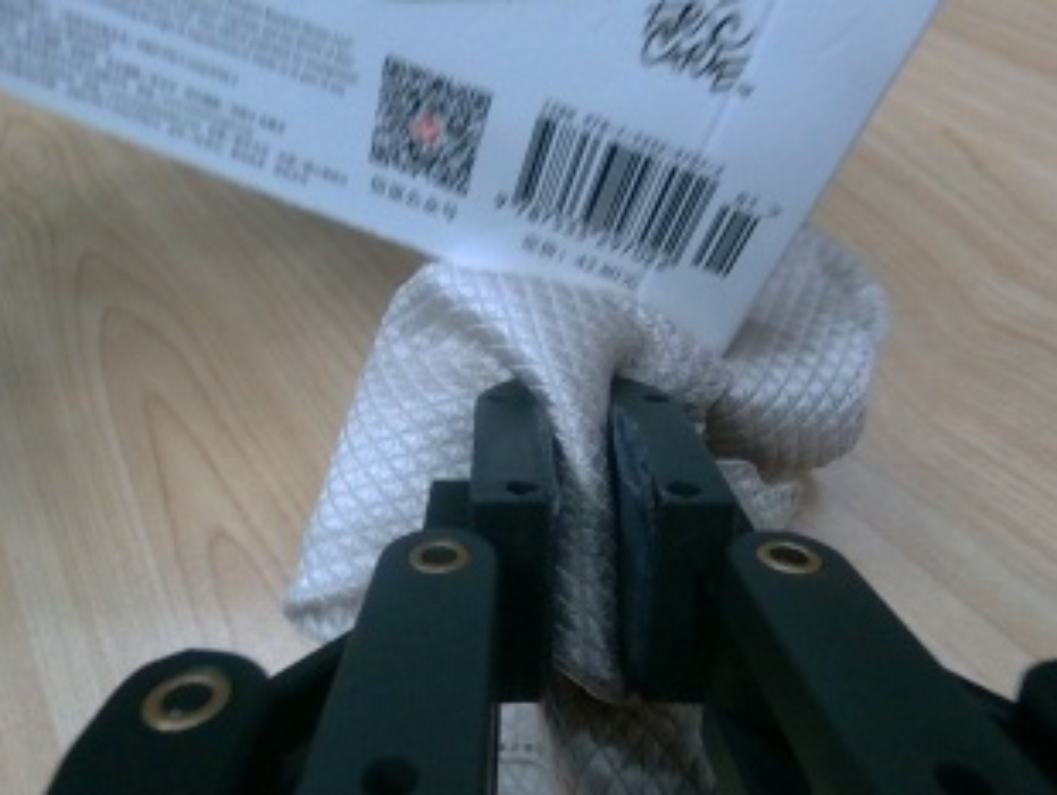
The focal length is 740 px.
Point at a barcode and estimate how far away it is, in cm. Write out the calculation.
Pixel: (615, 185)
Opposite edges: (527, 154), (696, 220)
Apparent span = √((696 − 527)² + (220 − 154)²) = 181 px
True span ≈ 3.0 cm
Distance from the camera = focal length × true span / apparent span = 740 × 3.0 / 181 = 12.3 cm
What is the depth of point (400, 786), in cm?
4.9
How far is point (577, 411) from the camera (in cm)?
9.6
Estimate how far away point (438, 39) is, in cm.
11.5
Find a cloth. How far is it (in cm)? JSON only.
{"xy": [601, 752], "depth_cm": 8.4}
